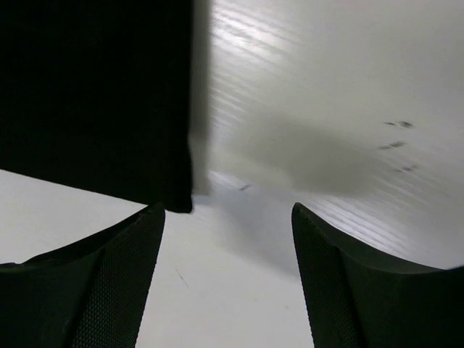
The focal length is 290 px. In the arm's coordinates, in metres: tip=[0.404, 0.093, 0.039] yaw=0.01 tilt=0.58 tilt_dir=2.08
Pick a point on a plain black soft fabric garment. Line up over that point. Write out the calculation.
Plain black soft fabric garment: pixel (96, 70)
Where the gripper would land: (241, 189)
Offset right in the picture: about -0.089 m
Offset up in the picture: about 0.068 m
Picture right, in the arm's axes = (cos(yaw), sin(yaw)) = (cos(0.01), sin(0.01)) = (1.000, 0.010)
Picture up, in the arm's axes = (-sin(yaw), cos(yaw)) = (-0.010, 1.000)
Move = offset right * picture right + offset up * picture up = -0.089 * (1.000, 0.010) + 0.068 * (-0.010, 1.000) = (-0.090, 0.067) m
New position = tip + move = (0.404, 0.093) + (-0.090, 0.067) = (0.314, 0.160) m
Distance to move = sqrt((-0.090)^2 + 0.067^2) = 0.112 m
Lined up before the move (within 0.02 m)? 0.112 >= 0.02, so no
